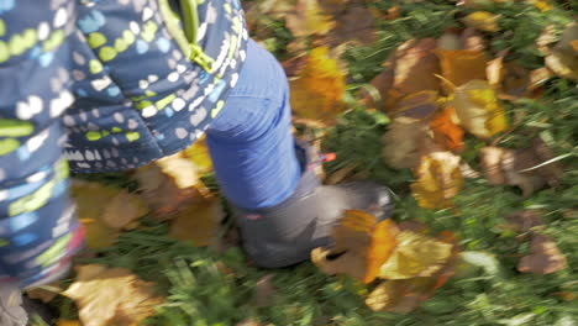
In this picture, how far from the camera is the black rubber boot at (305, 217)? Roughly 41.6 inches.
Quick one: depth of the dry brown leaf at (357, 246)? Roughly 40.0 inches from the viewpoint.
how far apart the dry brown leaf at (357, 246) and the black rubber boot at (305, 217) approx 2.8 inches
